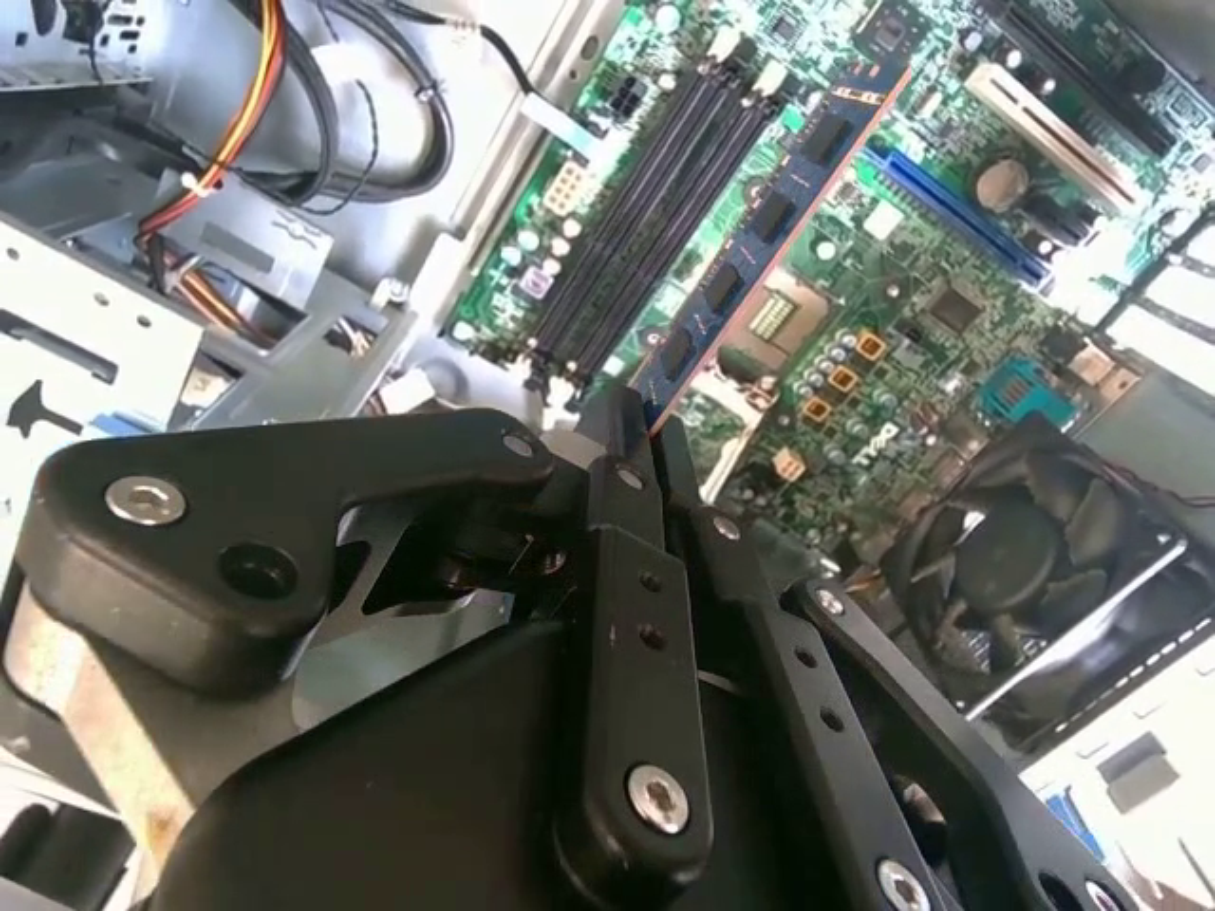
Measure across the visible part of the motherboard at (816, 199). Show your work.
Real size ~ 25.2 cm
Edge pixels: (595, 71), (1131, 381)
Apparent size = sqrt((1131 - 595)**2 + (381 - 71)**2) = 619 px
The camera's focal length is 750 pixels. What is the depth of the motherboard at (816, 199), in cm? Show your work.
Distance from the camera = focal length * real size / apparent size = 750 * 25.2 / 619 = 30.5 cm
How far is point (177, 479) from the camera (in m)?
0.073
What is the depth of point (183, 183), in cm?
26.0
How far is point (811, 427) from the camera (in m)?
0.357
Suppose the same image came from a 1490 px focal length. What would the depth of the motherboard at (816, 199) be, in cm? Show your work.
Distance from the camera = focal length * real size / apparent size = 1490 * 25.2 / 619 = 60.7 cm
